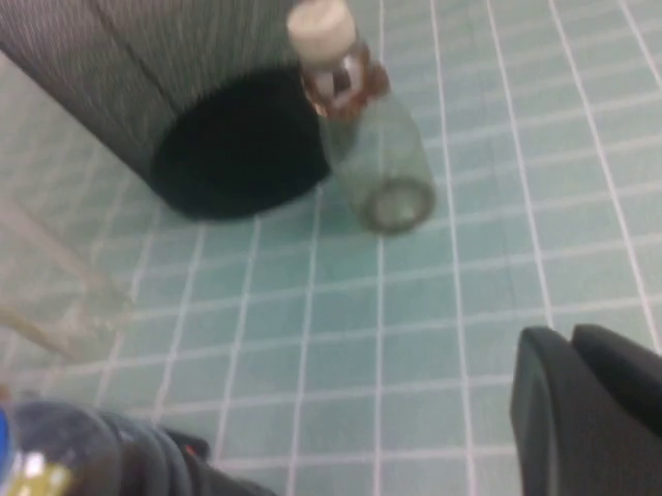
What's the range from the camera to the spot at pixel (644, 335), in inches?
Around 13.0 inches.
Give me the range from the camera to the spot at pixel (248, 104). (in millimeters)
Close to 554 millimeters.
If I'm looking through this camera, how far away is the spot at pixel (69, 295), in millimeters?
Looks like 451 millimeters.
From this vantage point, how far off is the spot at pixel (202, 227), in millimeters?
Around 503 millimeters.
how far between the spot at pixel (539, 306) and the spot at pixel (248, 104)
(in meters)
Around 0.317 meters, point to point.
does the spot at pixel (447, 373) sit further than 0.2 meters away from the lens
yes
